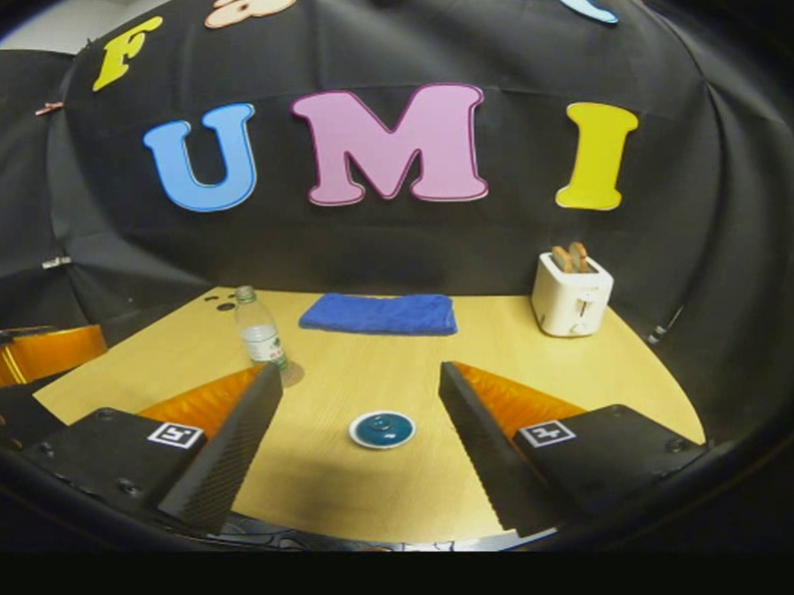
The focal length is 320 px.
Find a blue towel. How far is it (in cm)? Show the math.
Pixel: (351, 314)
Edges: (304, 313), (454, 314)
Apparent span = √((454 - 304)² + (314 - 313)²) = 150 px
Real span ≈ 35.3 cm
Distance from the camera = focal length · real span / apparent span = 320 · 35.3 / 150 = 75.3 cm
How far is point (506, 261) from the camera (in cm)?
70.5
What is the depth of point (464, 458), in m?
0.326
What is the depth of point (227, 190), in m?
0.727
